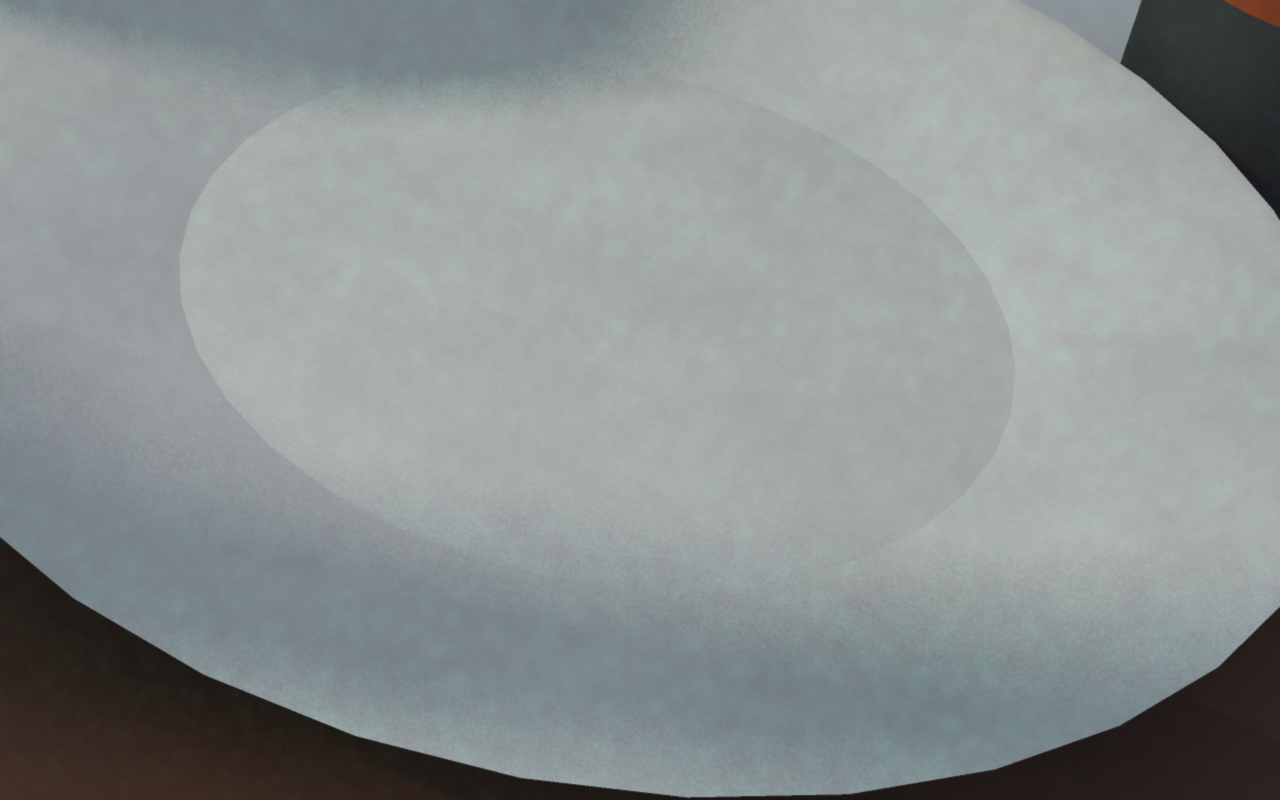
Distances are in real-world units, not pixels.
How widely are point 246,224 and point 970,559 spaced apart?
0.137 metres

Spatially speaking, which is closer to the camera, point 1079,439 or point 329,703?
point 329,703

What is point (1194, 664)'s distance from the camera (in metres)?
0.351

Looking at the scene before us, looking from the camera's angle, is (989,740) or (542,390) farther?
(542,390)

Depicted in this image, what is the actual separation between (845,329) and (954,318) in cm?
2.2

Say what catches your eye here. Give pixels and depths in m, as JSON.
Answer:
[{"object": "plate", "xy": [639, 375], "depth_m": 0.405}]

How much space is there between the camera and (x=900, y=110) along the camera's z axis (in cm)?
47.4

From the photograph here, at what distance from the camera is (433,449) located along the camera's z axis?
1.254 ft

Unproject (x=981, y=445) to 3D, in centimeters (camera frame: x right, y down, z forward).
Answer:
(5.7, 0.8, 40.6)

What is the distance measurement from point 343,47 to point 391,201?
0.046m

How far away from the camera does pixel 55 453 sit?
352 mm

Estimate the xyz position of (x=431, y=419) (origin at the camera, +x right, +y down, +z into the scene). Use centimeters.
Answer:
(-3.3, 0.3, 38.8)

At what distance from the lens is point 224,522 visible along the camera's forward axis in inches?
13.86

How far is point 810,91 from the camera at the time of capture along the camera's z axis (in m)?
0.477

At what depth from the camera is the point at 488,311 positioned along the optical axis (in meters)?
0.411

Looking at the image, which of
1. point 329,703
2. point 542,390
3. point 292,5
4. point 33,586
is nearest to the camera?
point 329,703

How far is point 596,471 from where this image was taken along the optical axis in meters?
0.385

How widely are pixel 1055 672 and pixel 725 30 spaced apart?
18.1 cm
